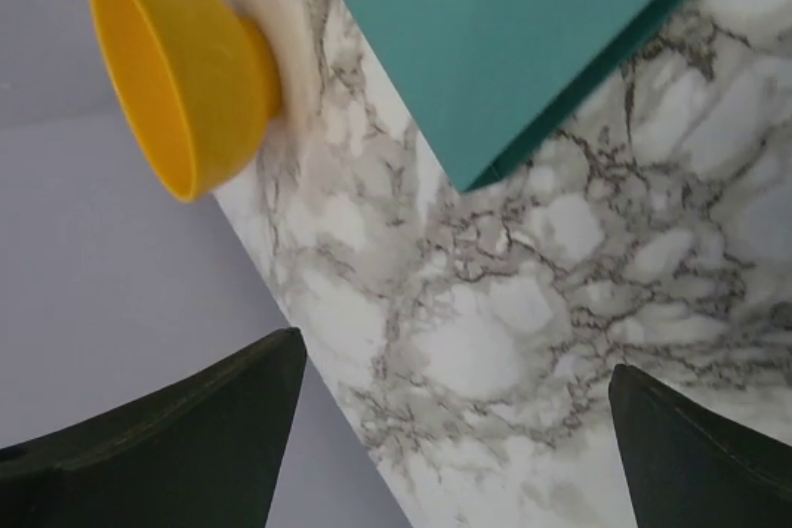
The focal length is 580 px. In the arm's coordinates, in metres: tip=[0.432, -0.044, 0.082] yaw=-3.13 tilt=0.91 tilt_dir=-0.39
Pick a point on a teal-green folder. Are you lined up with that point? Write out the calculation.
Teal-green folder: at (493, 36)
Spot straight below the gripper: (604, 293)
Offset right in the image ≈ -0.031 m
Offset up in the image ≈ 0.073 m
Image right, in the arm's axes = (cos(yaw), sin(yaw)) = (cos(-3.13), sin(-3.13)) = (-1.000, -0.012)
Image up, in the arm's axes = (-sin(yaw), cos(yaw)) = (0.012, -1.000)
Move = offset right * image right + offset up * image up = -0.031 * (-1.000, -0.012) + 0.073 * (0.012, -1.000) = (0.032, -0.073) m
Target = tip + move = (0.432, -0.044) + (0.032, -0.073) = (0.464, -0.117) m
Length of the move = sqrt(0.032^2 + (-0.073)^2) = 0.080 m
Lined up (within 0.02 m)? 0.080 >= 0.02, so no
